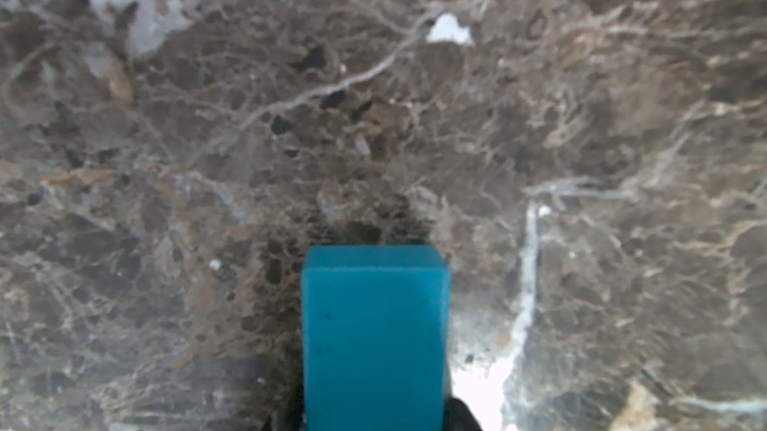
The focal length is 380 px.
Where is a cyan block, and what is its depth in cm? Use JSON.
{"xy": [374, 292], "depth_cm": 7.5}
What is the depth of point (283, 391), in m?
0.094
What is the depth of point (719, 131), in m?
0.085
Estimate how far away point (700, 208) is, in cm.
8.8
